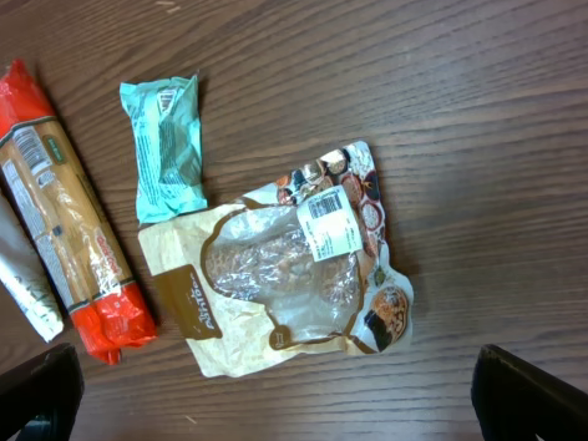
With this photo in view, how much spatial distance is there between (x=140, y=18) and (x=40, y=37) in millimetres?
127

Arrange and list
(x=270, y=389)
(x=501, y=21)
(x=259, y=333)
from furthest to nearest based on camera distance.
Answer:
(x=270, y=389)
(x=259, y=333)
(x=501, y=21)

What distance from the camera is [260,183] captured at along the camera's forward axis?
1.124ft

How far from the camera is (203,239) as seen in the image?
0.340 metres

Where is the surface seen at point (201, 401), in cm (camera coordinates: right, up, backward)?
(-9.3, -18.1, -39.9)

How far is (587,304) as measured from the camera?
28.0cm

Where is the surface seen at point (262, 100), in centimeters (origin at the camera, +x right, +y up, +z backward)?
(-2.6, 9.9, -33.2)

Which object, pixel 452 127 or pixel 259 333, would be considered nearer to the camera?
pixel 452 127

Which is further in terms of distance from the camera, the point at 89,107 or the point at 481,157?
the point at 89,107

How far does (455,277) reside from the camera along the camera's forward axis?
11.98 inches

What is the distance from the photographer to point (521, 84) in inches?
10.76

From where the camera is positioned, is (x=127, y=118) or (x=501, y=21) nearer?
(x=501, y=21)

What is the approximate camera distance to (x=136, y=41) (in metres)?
0.362

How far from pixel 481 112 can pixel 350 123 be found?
0.297 feet

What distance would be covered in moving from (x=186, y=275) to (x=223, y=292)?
4.2 cm

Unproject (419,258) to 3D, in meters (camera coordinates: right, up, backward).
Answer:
(0.094, -0.029, -0.311)

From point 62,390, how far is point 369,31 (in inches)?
11.63

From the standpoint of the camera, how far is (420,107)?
29.5cm

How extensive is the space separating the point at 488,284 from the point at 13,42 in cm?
51.0

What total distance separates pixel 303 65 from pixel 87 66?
221 millimetres

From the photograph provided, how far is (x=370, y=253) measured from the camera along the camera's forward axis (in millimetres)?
289

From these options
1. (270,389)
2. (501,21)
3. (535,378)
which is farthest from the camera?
(270,389)

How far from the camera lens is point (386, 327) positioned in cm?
28.8
